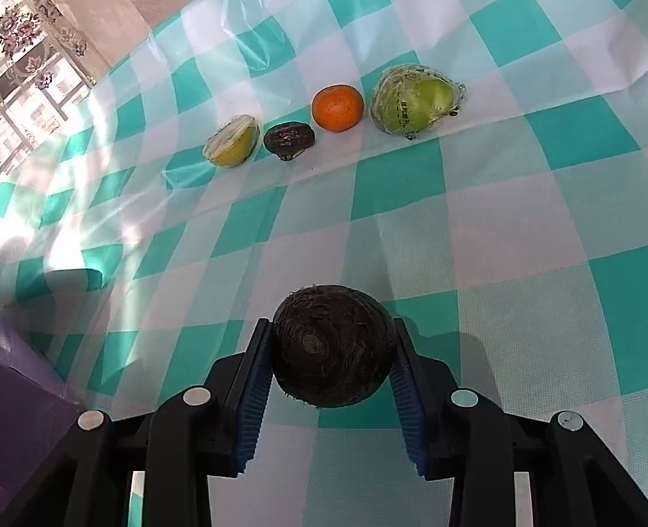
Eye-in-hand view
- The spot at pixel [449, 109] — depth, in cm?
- 21.7 cm
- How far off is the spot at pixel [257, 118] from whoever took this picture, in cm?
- 35.4 cm
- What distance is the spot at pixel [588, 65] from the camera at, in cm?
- 16.2 cm
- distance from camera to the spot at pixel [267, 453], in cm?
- 13.9 cm
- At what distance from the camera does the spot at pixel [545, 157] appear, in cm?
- 15.6 cm
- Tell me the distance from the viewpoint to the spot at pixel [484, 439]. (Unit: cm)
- 6.3 cm
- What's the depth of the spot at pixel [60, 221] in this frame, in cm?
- 37.1 cm
